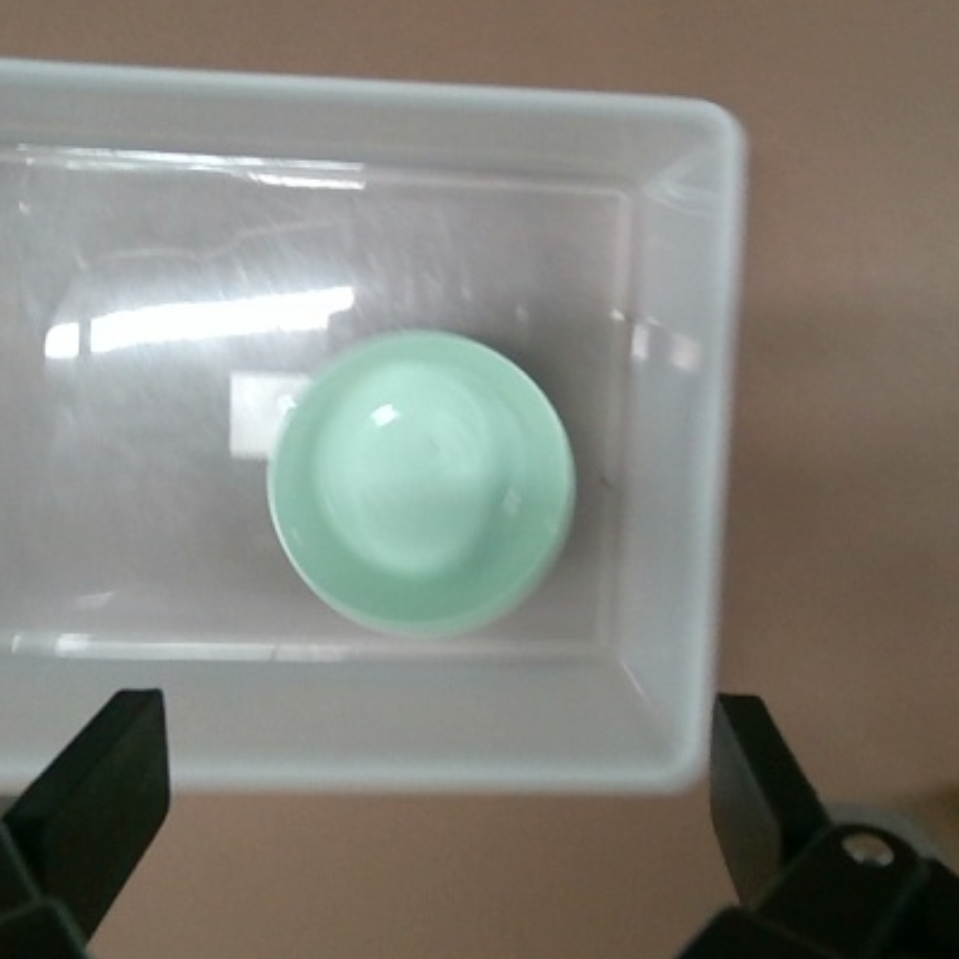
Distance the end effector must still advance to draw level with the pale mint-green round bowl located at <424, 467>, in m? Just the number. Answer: 0.252
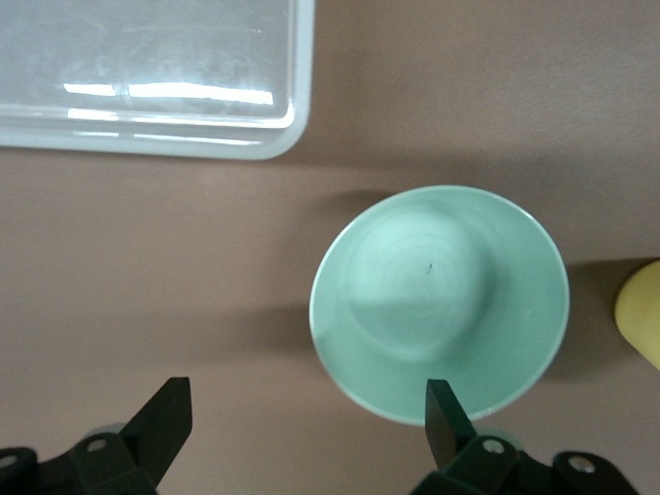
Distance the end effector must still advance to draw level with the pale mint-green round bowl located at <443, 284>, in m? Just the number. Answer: 0.069
